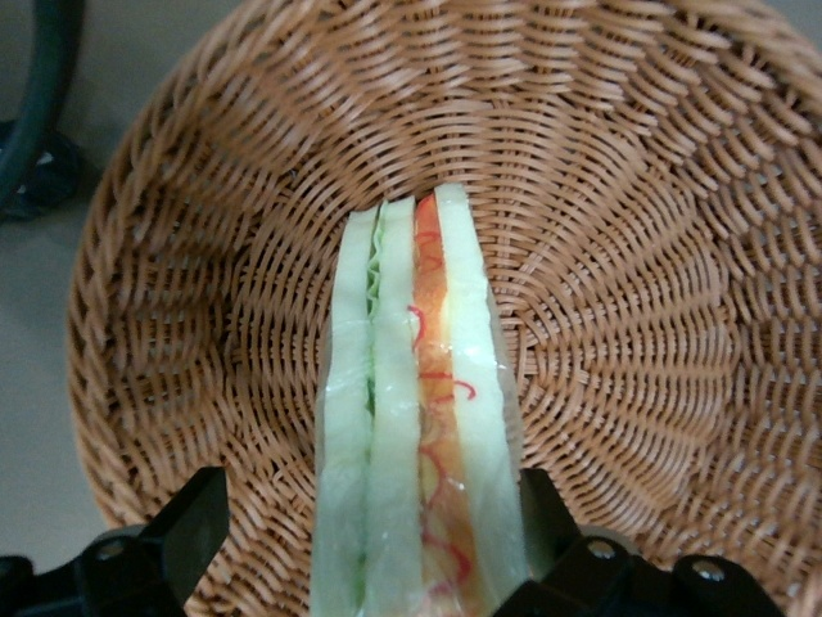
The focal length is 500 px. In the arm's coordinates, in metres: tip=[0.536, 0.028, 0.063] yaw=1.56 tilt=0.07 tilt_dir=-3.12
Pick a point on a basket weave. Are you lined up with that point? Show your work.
Basket weave: pixel (617, 296)
Spot straight below the gripper: (377, 474)
Gap right in the image ≈ 0.095 m
Gap up in the image ≈ 0.054 m
Image right, in the arm's axes = (cos(yaw), sin(yaw)) = (cos(1.56), sin(1.56)) = (0.011, 1.000)
Image up, in the arm's axes = (-sin(yaw), cos(yaw)) = (-1.000, 0.011)
Move = gap right × image right + gap up × image up = 0.095 × (0.011, 1.000) + 0.054 × (-1.000, 0.011) = (-0.053, 0.096) m
New position = tip + move = (0.536, 0.028) + (-0.053, 0.096) = (0.483, 0.124) m
Length of the move = √((-0.053)² + 0.096²) = 0.110 m
Lined up (within 0.02 m)? 0.110 ≥ 0.02, so no
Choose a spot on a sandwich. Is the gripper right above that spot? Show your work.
Sandwich: pixel (418, 426)
Spot straight below the gripper: (377, 474)
Gap right in the image ≈ 0.013 m
Gap up in the image ≈ 0.026 m
Image right, in the arm's axes = (cos(yaw), sin(yaw)) = (cos(1.56), sin(1.56)) = (0.011, 1.000)
Image up, in the arm's axes = (-sin(yaw), cos(yaw)) = (-1.000, 0.011)
Move = gap right × image right + gap up × image up = 0.013 × (0.011, 1.000) + 0.026 × (-1.000, 0.011) = (-0.026, 0.013) m
New position = tip + move = (0.536, 0.028) + (-0.026, 0.013) = (0.510, 0.041) m
Length of the move = √((-0.026)² + 0.013²) = 0.029 m
Lined up (within 0.02 m)? 0.029 ≥ 0.02, so no
